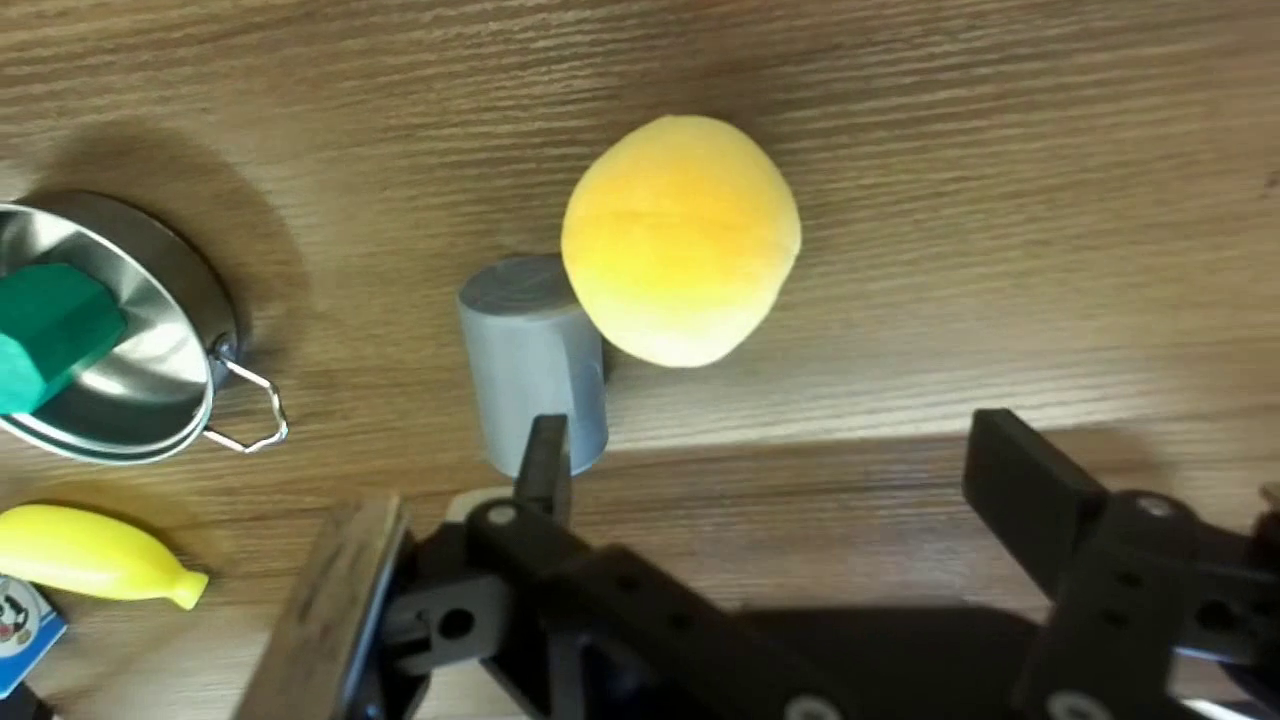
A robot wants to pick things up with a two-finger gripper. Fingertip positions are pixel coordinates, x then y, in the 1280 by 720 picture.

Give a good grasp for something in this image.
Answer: [[528, 213], [835, 239]]

